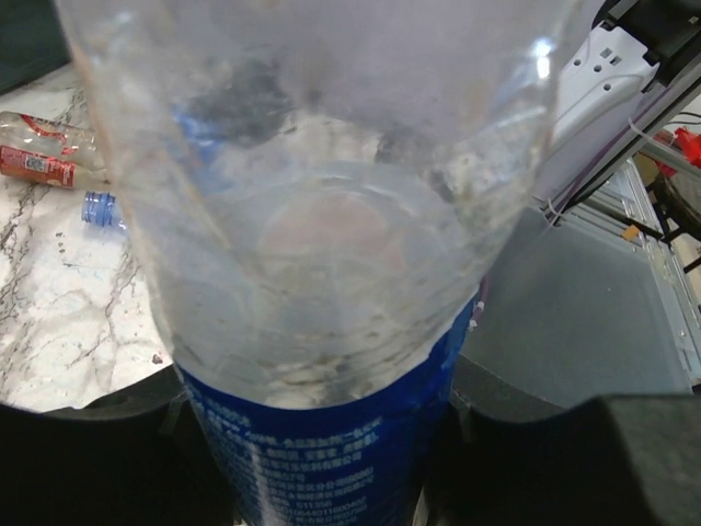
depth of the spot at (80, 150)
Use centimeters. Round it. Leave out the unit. 41
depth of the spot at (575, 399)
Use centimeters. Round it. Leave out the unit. 52
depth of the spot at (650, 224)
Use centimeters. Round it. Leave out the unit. 87
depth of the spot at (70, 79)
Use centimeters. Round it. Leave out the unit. 51
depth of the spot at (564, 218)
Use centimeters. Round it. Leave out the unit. 75
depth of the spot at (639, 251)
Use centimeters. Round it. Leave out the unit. 78
